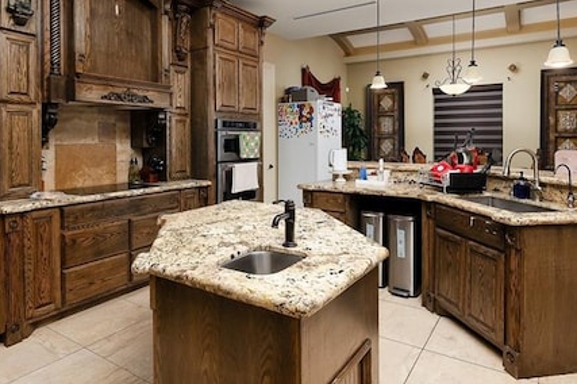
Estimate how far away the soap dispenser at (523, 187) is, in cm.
273.4
